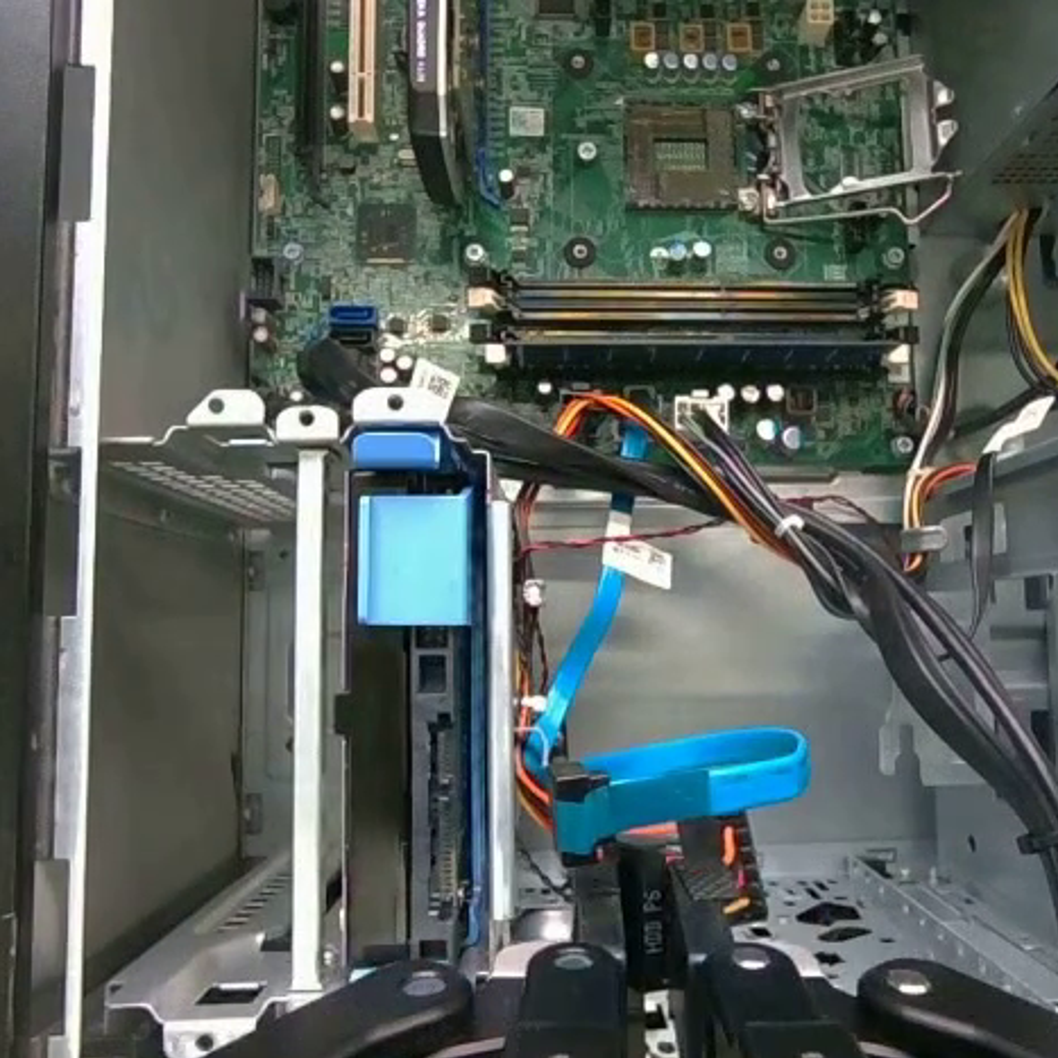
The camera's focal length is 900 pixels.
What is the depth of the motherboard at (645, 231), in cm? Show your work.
Actual size ~ 24.4 cm
Edge pixels: (255, 220), (911, 240)
Size in the image = sqrt((911 - 255)**2 + (240 - 220)**2) = 656 px
Distance from the camera = focal length * actual size / size in the image = 900 * 24.4 / 656 = 33.5 cm
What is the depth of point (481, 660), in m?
0.192
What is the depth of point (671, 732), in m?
0.336
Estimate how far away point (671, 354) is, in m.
0.308
